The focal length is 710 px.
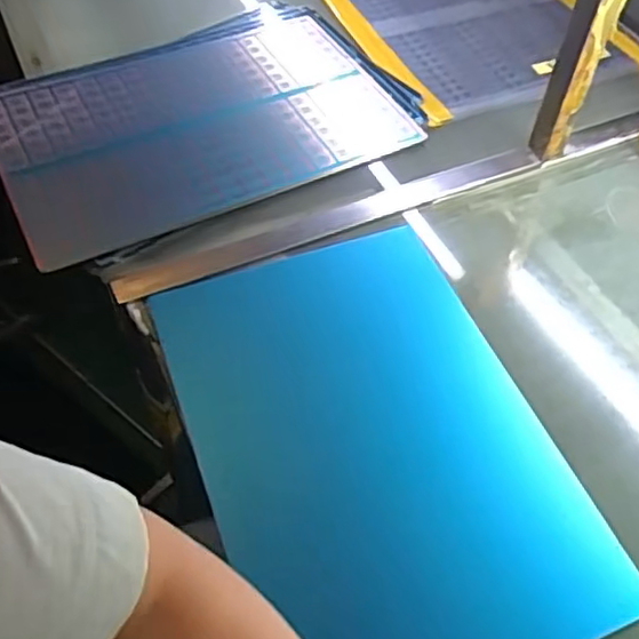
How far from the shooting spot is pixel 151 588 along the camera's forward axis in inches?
13.52

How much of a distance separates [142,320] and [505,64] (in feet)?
1.862

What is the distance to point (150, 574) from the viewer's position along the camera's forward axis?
13.63 inches

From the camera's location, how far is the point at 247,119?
794 millimetres

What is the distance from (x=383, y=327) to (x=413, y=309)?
0.032 meters

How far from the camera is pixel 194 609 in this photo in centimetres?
35.1

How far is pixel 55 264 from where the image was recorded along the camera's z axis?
662 millimetres

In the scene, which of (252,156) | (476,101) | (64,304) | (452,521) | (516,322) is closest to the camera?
(452,521)

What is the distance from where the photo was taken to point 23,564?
28.6 centimetres

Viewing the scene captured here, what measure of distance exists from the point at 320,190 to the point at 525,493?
358 millimetres

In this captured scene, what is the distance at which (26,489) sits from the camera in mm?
298

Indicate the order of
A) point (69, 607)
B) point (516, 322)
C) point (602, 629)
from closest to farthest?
point (69, 607), point (602, 629), point (516, 322)

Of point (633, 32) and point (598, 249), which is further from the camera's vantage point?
point (633, 32)

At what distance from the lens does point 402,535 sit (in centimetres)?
59.4

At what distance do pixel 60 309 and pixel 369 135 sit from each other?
26.18 inches

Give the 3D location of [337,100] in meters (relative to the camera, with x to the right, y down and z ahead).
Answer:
(0.021, -0.257, 0.819)

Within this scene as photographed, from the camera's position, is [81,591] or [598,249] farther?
[598,249]

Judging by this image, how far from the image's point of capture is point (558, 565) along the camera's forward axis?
0.546 meters

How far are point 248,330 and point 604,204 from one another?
0.486 meters

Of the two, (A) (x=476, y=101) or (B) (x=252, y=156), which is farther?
(A) (x=476, y=101)

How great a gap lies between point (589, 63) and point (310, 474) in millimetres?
486

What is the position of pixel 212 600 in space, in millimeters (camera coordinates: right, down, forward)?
(-52, 134, 355)

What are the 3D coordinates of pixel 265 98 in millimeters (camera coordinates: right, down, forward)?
(-62, -256, 813)
